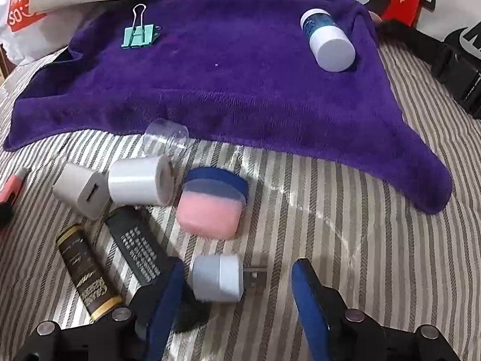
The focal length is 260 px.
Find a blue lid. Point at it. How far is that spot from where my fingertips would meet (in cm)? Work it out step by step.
Where the fingertips would meet: pixel (240, 269), depth ≈ 12.9 cm
Blue lid: pixel (205, 173), depth ≈ 14.0 cm
Ahead = object depth − fingertip depth = 14.0 − 12.9 = 1.1 cm
Right of the fingertips ≈ -1.8 cm
Down from the fingertips ≈ -4.9 cm
Straight-line distance = √(ahead² + right² + down²) = √(1.1² + (-1.8)² + (-4.9)²) = 5.3 cm
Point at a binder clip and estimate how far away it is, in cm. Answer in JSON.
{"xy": [141, 35], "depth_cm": 24.6}
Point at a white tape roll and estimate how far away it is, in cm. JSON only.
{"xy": [143, 180], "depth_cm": 13.4}
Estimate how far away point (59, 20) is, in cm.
26.2
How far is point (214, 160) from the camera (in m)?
0.168
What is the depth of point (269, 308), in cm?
12.2
